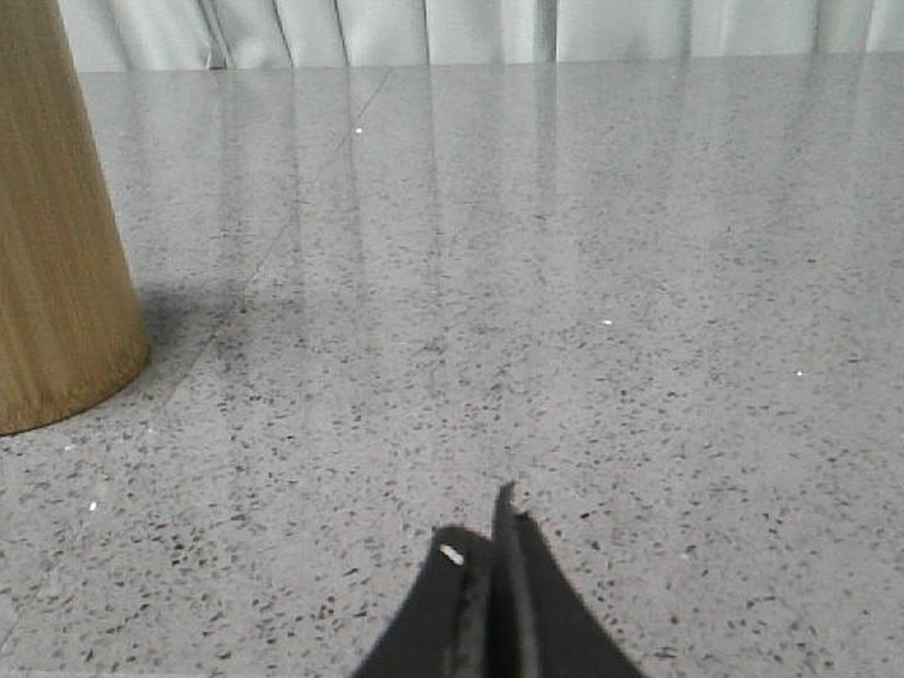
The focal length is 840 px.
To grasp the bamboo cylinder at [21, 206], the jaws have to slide left.
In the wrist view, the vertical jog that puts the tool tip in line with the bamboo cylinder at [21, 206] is 27 millimeters up.
